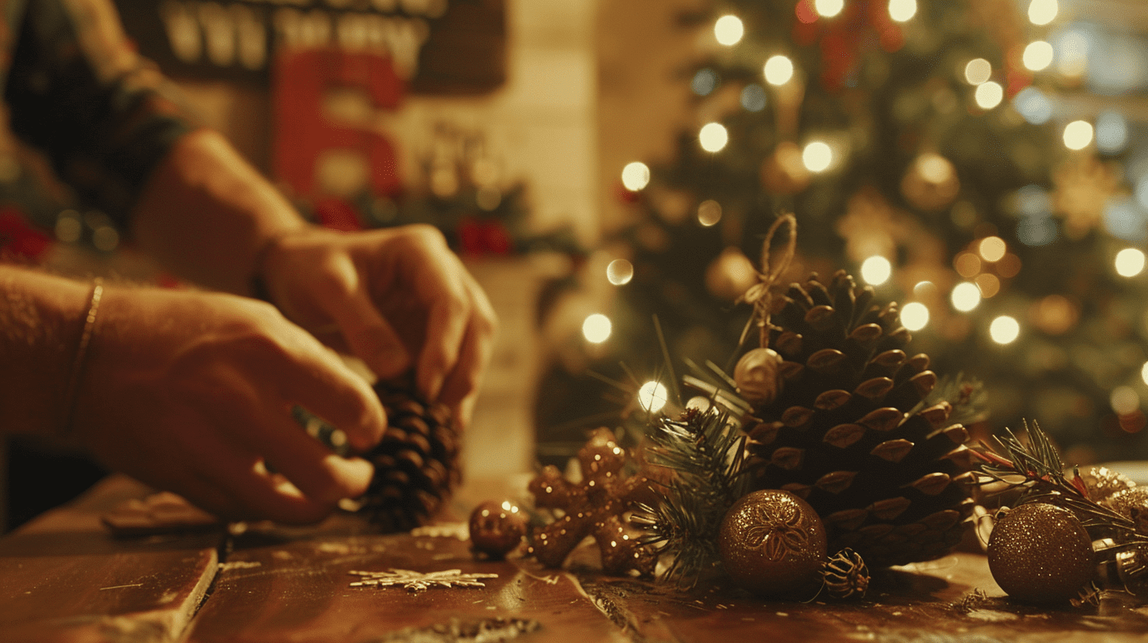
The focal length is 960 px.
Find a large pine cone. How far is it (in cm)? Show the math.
Pixel: (861, 427)
Endpoints: (797, 285), (918, 558)
Span in the image = sqrt((918 - 797)**2 + (558 - 285)**2) = 299 px
Actual span ~ 11.5 cm
Distance from the camera = focal length * actual span / span in the image = 960 * 11.5 / 299 = 36.9 cm
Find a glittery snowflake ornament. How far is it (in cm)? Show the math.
Pixel: (419, 579)
Endpoints: (348, 572), (496, 577)
Span in the image = sqrt((496 - 348)**2 + (577 - 572)**2) = 148 px
Actual span ~ 5.7 cm
Distance from the camera = focal length * actual span / span in the image = 960 * 5.7 / 148 = 37.0 cm
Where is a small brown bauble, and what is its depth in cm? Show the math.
Pixel: (773, 544)
Endpoints: (738, 499), (812, 592)
Span in the image = sqrt((812 - 738)**2 + (592 - 499)**2) = 119 px
Actual span ~ 4.2 cm
Distance from the camera = focal length * actual span / span in the image = 960 * 4.2 / 119 = 33.9 cm
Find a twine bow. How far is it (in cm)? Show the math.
Pixel: (768, 279)
Endpoints: (743, 343), (788, 213)
Span in the image = sqrt((788 - 743)**2 + (343 - 213)**2) = 138 px
Actual span ~ 5.6 cm
Distance from the camera = focal length * actual span / span in the image = 960 * 5.6 / 138 = 39.0 cm
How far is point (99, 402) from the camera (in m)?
0.451
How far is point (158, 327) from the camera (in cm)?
45.3
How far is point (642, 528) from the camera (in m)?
0.385
